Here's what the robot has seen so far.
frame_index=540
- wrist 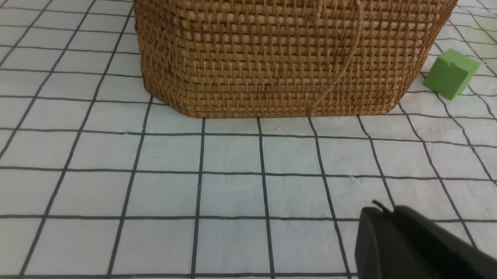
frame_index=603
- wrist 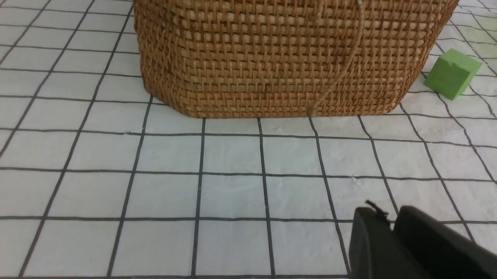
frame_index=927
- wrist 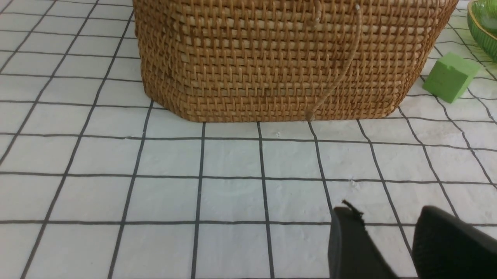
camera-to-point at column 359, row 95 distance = 303 mm
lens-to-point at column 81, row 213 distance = 228 mm
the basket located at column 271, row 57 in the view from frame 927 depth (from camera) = 263 mm
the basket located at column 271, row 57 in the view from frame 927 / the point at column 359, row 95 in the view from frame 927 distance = 91 mm
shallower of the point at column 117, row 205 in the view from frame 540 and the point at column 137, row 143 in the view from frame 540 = the point at column 117, row 205 in the view from frame 540
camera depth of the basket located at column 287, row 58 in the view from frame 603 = 265 mm
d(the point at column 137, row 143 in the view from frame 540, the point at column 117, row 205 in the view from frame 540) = 57 mm
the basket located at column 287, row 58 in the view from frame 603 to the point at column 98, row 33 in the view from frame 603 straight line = 231 mm
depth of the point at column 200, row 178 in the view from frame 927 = 256 mm
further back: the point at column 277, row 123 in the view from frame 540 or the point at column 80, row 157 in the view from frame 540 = the point at column 277, row 123 in the view from frame 540
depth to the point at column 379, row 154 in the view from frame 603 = 285 mm
